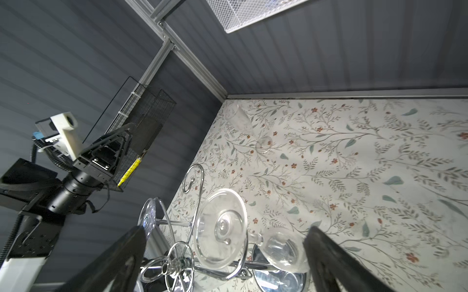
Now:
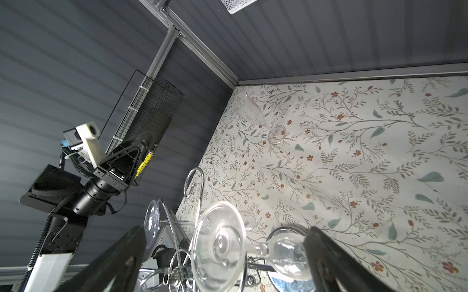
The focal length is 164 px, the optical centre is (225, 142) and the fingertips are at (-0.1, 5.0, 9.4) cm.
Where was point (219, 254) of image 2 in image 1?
[220, 236]
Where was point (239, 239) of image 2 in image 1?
[241, 221]
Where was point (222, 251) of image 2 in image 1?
[224, 233]
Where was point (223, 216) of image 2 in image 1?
[225, 202]
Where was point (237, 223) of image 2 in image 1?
[239, 207]
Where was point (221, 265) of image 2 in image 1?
[222, 245]
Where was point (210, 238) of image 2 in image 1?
[212, 222]
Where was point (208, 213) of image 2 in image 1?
[210, 200]
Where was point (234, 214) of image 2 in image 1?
[236, 199]
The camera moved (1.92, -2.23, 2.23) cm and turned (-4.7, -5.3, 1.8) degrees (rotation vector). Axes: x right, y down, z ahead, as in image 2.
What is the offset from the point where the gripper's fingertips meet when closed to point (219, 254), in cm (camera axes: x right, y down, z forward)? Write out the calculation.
Same point in image 1: (220, 236)
Lens distortion: small
With the camera's turn undone = (220, 236) rotated by (4.7, 5.3, -1.8) degrees = (238, 219)
Shift in y = 219 - 254 = -35 px
Pixels from centre = 219 - 142 = 77 px
Depth = (focal length * move down - pixels from centre * move ahead) / shift = (164 * (-2.23) - 77 * 2.23) / (-35) = (-365.72 - 171.71) / (-35) = -537.43 / (-35) = 15.4 cm
Right of the camera ~ -0.5 cm
Down from the camera ~ 9.9 cm
Offset = (right, down, depth) - fingertips = (-0.5, 9.9, 15.4) - (-0.1, 5.0, 9.4) = (-0.4, 4.9, 6.0) cm
Between the fingers? no
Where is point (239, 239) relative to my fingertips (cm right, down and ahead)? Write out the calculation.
Same point in image 1: (241, 221)
Lens distortion: small
With the camera's turn undone = (241, 221) rotated by (4.7, 5.3, -1.8) degrees = (258, 205)
Shift in y = 205 - 239 = -34 px
Pixels from centre = 205 - 142 = 63 px
Depth = (focal length * move down - pixels from centre * move ahead) / shift = (164 * (-2.23) - 63 * 2.23) / (-34) = (-365.72 - 140.49) / (-34) = -506.21 / (-34) = 14.9 cm
Right of the camera ~ 1.3 cm
Down from the camera ~ 8.2 cm
Offset = (right, down, depth) - fingertips = (1.3, 8.2, 14.9) - (-0.1, 5.0, 9.4) = (1.4, 3.2, 5.5) cm
Between the fingers? no
